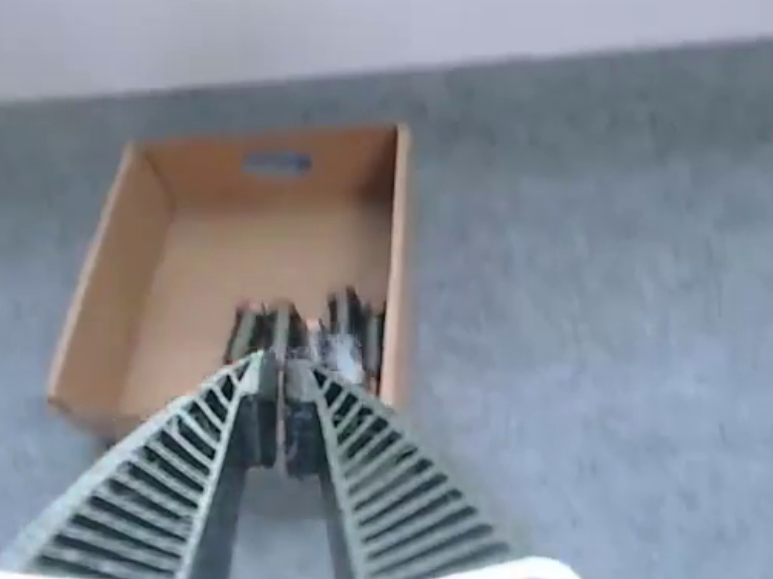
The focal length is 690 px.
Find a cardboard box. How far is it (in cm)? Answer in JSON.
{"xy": [216, 224], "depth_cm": 49.5}
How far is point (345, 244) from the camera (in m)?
0.463
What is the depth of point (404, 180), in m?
0.401
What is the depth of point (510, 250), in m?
0.436
